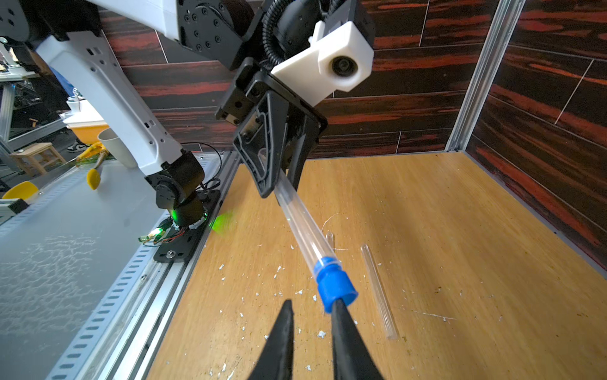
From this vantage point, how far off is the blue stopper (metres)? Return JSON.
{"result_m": 0.10}
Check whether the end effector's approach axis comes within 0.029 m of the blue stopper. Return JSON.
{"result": true}
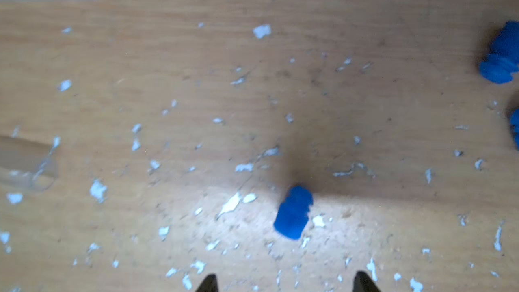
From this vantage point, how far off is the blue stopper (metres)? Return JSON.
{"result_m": 0.13}
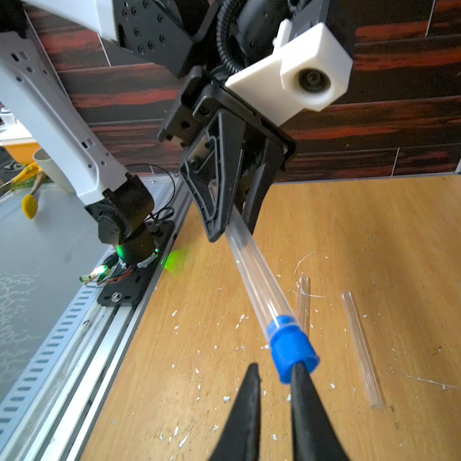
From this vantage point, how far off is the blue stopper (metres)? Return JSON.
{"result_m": 0.10}
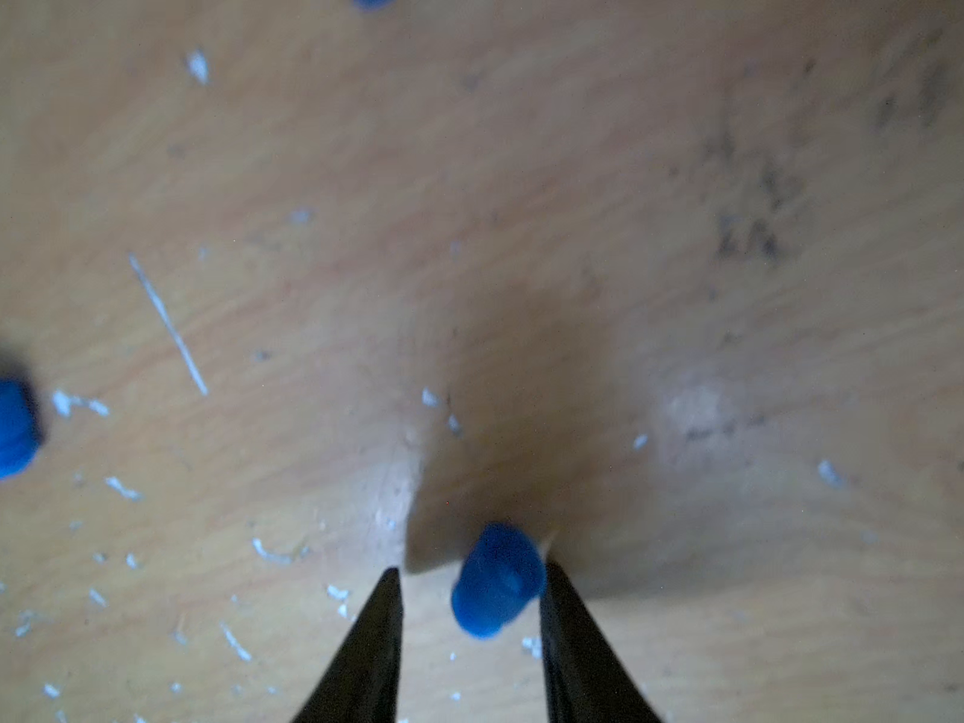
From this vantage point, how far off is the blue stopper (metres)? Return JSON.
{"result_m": 0.08}
